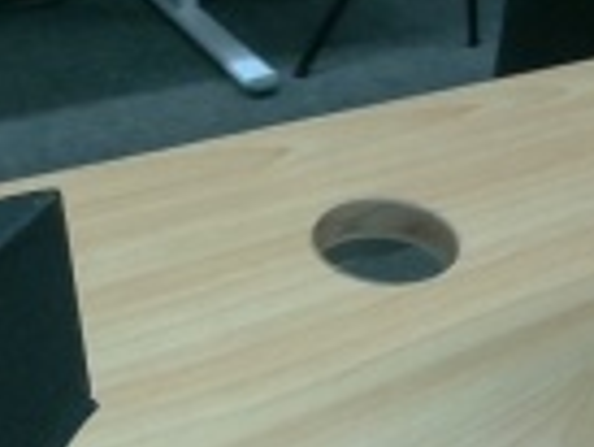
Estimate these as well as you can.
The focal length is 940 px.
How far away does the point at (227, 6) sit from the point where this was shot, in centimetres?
Close to 213.5 cm.
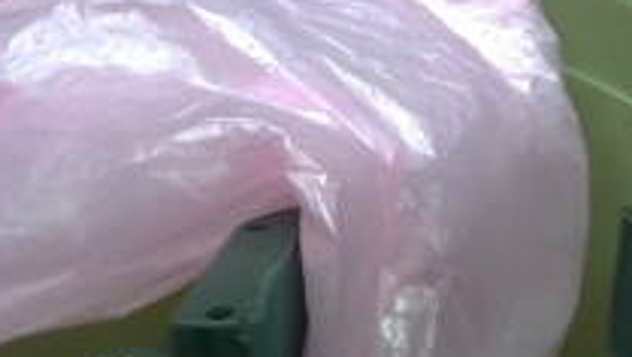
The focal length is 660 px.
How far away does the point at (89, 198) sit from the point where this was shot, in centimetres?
Close to 13.1 cm.
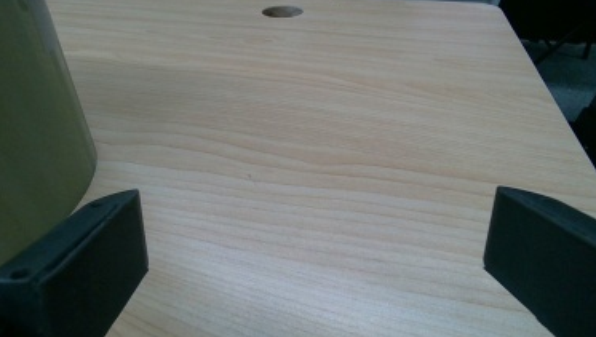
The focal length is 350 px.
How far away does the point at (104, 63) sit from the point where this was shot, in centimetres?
Close to 30.8 cm.
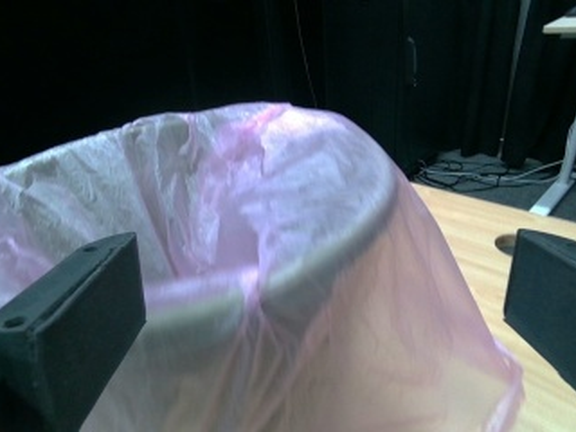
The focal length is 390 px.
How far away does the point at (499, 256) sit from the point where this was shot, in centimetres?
Close to 42.6 cm.
